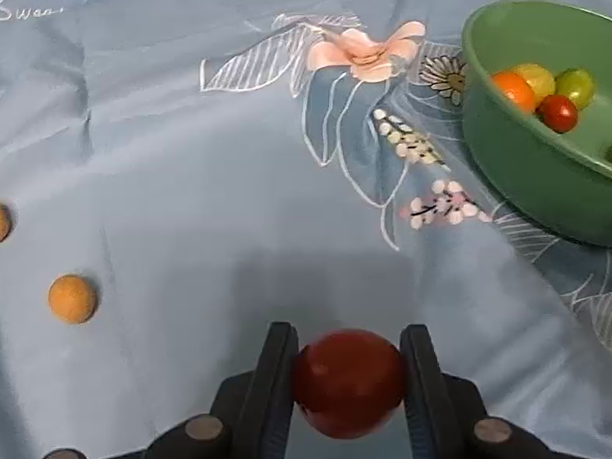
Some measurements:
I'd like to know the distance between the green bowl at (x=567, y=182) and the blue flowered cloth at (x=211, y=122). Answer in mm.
228
